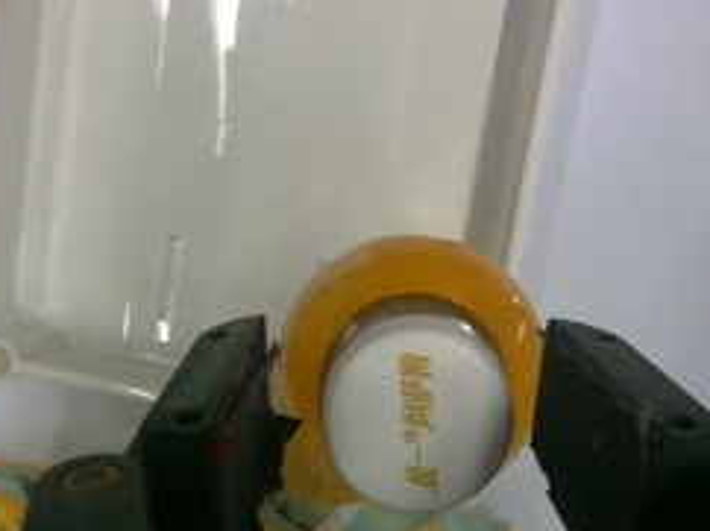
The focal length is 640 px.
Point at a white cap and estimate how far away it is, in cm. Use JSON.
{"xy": [418, 394], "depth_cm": 9.4}
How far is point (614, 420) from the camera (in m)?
0.08
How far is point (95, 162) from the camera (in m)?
0.26
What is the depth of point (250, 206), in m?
0.26
